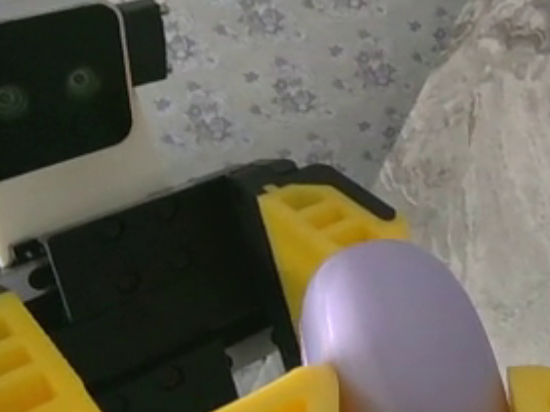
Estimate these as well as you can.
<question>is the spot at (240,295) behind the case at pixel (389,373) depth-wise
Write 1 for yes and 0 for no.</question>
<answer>1</answer>
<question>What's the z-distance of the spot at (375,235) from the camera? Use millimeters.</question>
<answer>196 mm.</answer>
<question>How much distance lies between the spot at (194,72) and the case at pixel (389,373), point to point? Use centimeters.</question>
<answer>68.4 cm.</answer>
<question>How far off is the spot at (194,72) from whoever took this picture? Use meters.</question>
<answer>0.749 m.</answer>
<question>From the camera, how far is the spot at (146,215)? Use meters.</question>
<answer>0.222 m.</answer>
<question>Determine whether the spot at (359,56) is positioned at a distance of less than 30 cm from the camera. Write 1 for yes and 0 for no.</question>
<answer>0</answer>
